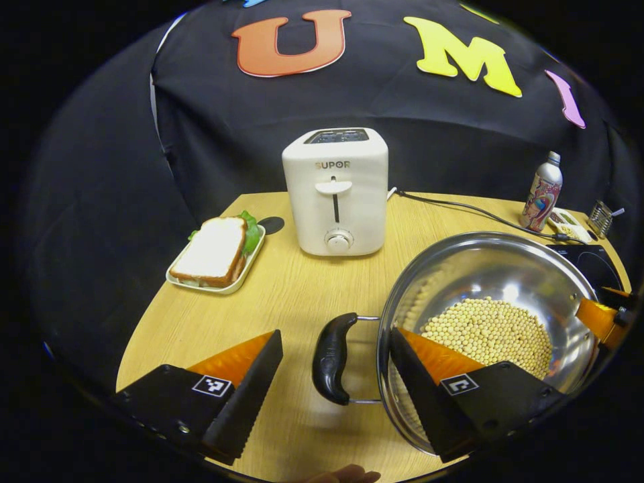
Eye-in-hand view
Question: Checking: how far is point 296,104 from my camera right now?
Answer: 15.7 in

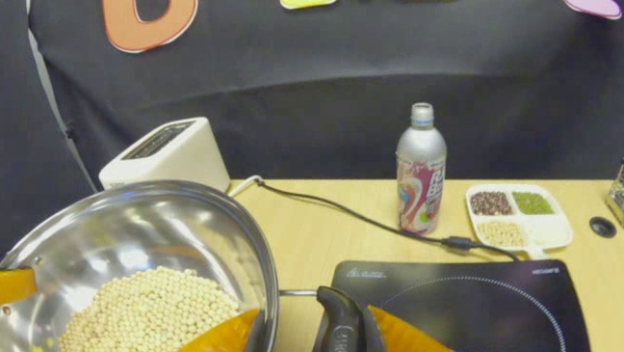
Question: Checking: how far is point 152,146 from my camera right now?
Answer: 18.5 in

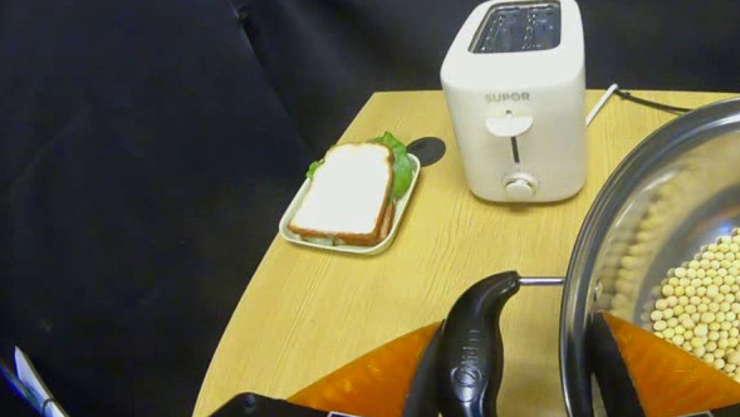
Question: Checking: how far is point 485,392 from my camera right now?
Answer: 4.6 in

